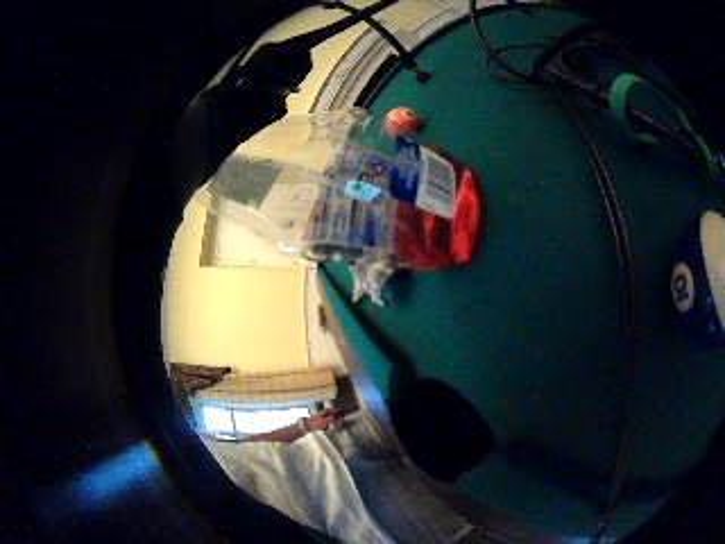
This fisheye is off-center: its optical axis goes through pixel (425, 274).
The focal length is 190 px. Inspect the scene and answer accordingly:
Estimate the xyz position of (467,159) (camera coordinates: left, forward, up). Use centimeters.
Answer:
(-4.5, 16.9, 12.1)

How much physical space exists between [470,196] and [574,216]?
0.293 feet

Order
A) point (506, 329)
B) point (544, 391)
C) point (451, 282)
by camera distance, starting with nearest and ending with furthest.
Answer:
1. point (544, 391)
2. point (506, 329)
3. point (451, 282)

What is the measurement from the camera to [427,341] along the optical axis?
0.19 metres

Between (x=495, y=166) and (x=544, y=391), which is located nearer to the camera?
(x=544, y=391)

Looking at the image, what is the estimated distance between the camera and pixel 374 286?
0.698ft

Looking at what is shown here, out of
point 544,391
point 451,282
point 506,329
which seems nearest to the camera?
point 544,391

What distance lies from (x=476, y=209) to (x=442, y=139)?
136 millimetres

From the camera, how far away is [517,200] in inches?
4.91

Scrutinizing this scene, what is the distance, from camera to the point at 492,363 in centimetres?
12.7

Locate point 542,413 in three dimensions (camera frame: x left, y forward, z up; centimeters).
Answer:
(-7.9, 8.4, -9.4)

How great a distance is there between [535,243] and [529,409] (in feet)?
0.38

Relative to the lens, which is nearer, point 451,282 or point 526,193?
point 526,193

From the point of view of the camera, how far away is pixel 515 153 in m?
0.12

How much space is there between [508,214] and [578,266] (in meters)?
0.07

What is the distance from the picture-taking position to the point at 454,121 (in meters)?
0.19

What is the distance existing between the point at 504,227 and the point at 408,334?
16.4cm

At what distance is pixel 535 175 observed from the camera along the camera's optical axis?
0.363 ft

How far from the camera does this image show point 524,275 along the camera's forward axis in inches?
4.63

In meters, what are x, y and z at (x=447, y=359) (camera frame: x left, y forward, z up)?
(-0.021, 0.166, -0.082)

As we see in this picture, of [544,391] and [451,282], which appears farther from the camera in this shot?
[451,282]

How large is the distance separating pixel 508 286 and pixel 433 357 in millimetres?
108

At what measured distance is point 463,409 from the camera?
138 mm
